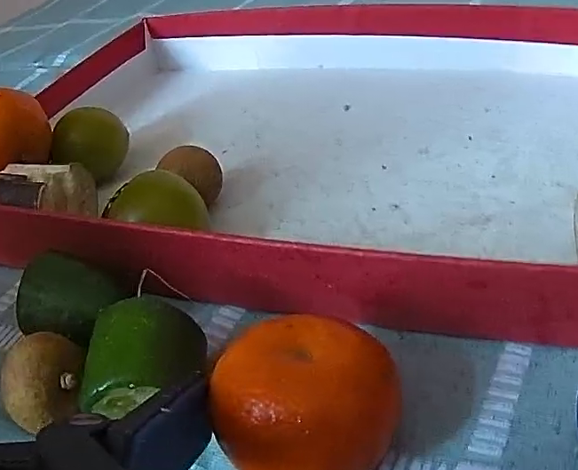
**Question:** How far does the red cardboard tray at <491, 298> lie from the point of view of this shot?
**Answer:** It's about 6.5 inches away.

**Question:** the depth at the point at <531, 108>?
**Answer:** Somewhere near 11.0 inches.

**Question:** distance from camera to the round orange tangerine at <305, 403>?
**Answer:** Estimated at 5.1 inches.

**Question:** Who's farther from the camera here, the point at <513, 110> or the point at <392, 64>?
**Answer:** Looks like the point at <392, 64>.

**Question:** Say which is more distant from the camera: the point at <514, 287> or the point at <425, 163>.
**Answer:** The point at <425, 163> is more distant.

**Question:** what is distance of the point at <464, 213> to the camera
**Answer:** It's about 9.0 inches away.

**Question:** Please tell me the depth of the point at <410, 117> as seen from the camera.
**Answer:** Somewhere near 11.4 inches.

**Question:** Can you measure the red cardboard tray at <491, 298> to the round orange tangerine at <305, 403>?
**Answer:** About 2.5 inches, straight-line.

